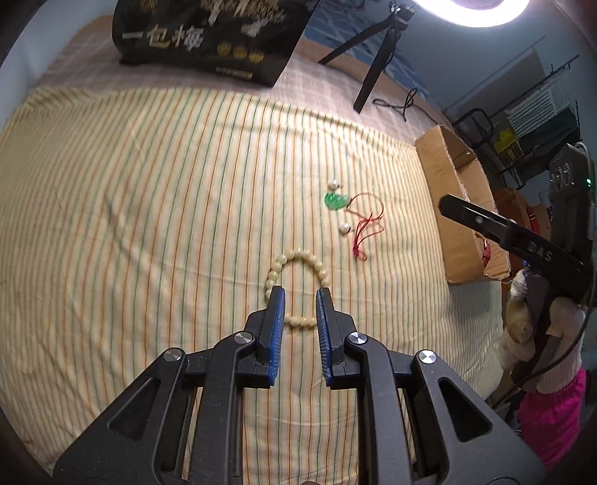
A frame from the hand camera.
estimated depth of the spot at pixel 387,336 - 0.21 m
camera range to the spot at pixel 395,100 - 0.40 m
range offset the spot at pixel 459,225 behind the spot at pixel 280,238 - 0.07 m
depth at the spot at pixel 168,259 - 0.15 m
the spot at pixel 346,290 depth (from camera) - 0.20 m
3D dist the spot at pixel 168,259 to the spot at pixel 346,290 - 0.15 m
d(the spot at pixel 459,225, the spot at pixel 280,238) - 0.24 m
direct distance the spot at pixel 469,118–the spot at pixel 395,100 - 2.13 m
